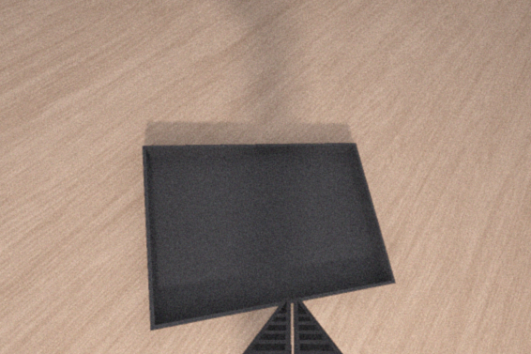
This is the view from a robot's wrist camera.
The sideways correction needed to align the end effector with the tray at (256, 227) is 4 centimeters left.
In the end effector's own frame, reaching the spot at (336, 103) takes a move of 6 centimeters right, 10 centimeters up and 34 centimeters forward.
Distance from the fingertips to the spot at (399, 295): 27 centimeters.
